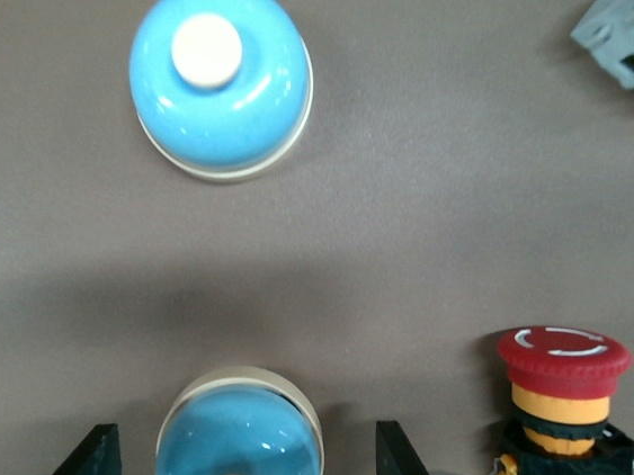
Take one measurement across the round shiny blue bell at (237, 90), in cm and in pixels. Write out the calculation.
Actual span ~ 5.8 cm
Endpoints: (131, 90), (312, 90)
Apparent span = 312 - 131 = 181 px
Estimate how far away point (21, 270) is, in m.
0.169
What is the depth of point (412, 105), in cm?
16.2
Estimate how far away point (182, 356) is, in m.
0.172
